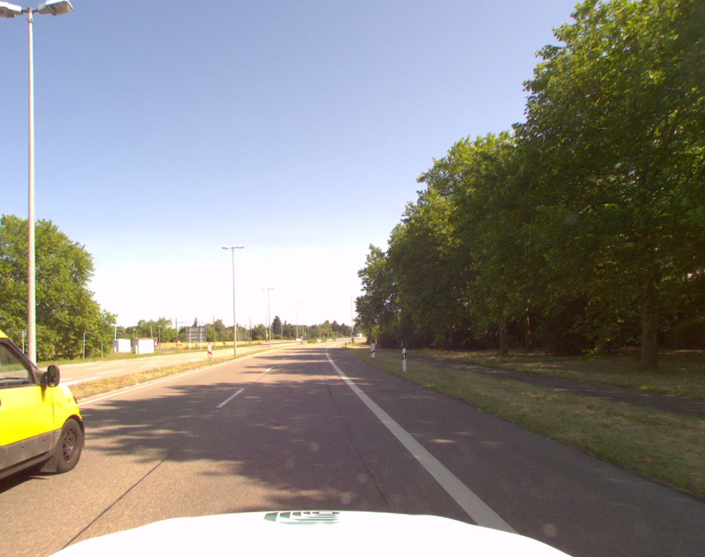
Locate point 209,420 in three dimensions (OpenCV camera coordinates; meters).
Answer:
(-2.77, 2.68, 8.42)

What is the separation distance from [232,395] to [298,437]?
5.93m

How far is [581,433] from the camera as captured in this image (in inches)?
282

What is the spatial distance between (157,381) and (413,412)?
1156cm

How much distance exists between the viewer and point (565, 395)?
40.1 ft

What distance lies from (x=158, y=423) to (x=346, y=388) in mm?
7021

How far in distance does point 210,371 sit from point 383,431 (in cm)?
1684

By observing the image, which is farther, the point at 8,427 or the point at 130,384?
the point at 130,384

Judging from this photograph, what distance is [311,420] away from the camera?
8.43 metres

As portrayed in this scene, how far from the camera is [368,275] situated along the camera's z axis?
65.1 metres

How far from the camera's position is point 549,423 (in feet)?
26.0

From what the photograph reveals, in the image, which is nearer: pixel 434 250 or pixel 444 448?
pixel 444 448

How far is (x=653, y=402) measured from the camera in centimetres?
1157

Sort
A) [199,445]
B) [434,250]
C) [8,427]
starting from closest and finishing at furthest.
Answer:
[8,427] < [199,445] < [434,250]

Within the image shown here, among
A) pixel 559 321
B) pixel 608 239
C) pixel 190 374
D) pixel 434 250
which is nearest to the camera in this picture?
pixel 608 239

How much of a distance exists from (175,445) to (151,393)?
24.9 feet

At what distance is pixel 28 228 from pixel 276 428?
8602mm

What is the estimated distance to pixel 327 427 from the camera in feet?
25.5

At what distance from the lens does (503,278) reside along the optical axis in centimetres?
2094

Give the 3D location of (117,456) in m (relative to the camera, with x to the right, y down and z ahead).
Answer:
(-3.18, 2.35, 5.68)

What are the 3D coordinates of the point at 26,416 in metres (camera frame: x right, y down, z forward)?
(-3.31, 1.36, 4.21)

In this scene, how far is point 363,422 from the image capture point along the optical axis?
27.4 ft

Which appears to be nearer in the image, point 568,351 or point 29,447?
point 29,447
